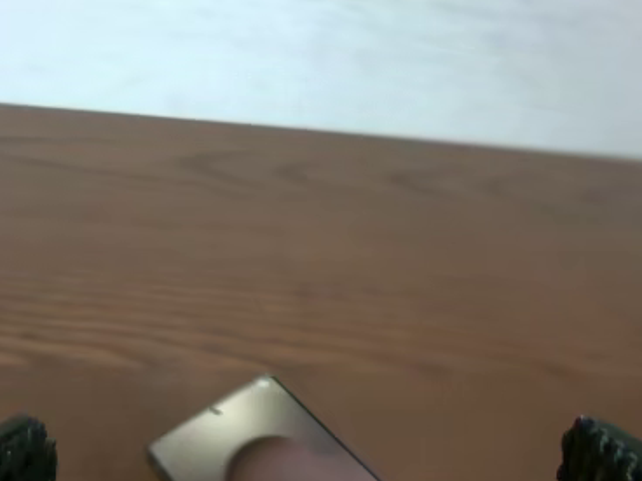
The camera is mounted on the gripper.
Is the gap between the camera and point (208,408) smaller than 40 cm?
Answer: Yes.
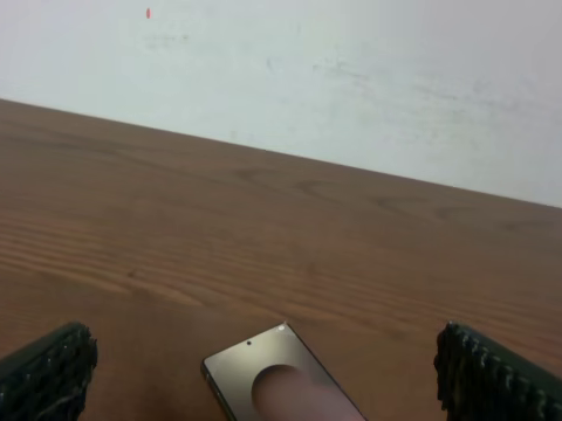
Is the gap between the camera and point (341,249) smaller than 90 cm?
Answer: Yes.
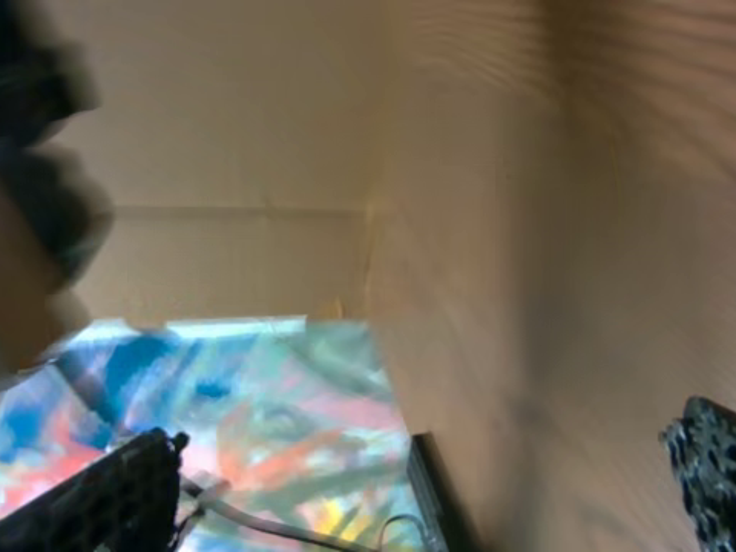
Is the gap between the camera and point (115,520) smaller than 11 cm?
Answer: Yes.
